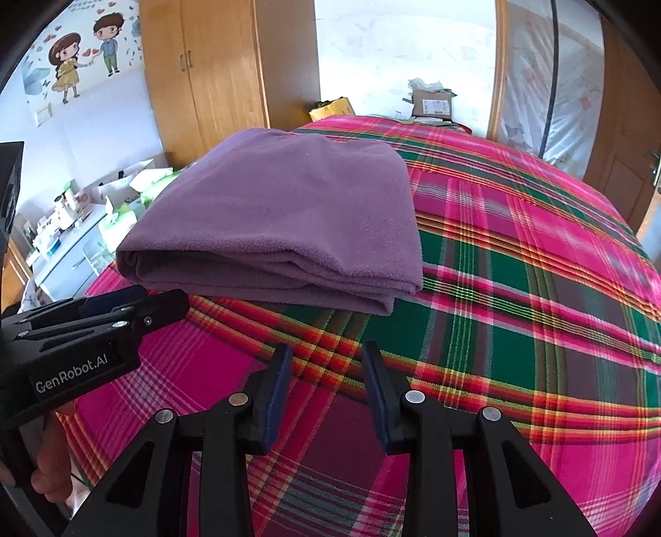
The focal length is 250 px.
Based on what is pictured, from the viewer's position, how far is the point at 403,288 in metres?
0.12

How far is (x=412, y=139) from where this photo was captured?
38.1 centimetres

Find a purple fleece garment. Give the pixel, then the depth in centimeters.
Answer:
[285, 223], 14.0 centimeters

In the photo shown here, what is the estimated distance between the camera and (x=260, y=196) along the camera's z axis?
0.531 ft

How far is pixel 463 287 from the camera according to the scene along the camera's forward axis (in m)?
0.16

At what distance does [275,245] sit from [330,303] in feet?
0.16

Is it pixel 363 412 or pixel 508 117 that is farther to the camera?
pixel 508 117

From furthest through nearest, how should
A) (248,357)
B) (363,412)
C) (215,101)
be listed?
(215,101) → (248,357) → (363,412)

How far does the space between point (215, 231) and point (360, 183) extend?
0.340ft

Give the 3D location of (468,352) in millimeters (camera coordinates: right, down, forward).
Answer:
(77, 38, 125)

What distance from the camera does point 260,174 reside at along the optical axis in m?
0.18

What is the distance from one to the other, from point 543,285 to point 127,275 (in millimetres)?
336

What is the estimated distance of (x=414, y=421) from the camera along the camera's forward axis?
0.228 feet

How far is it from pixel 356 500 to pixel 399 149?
400 mm

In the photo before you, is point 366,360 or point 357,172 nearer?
point 366,360

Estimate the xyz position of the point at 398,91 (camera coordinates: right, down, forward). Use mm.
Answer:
(357, -1015, 1024)

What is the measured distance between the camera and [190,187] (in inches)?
6.57

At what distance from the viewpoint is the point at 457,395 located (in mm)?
109
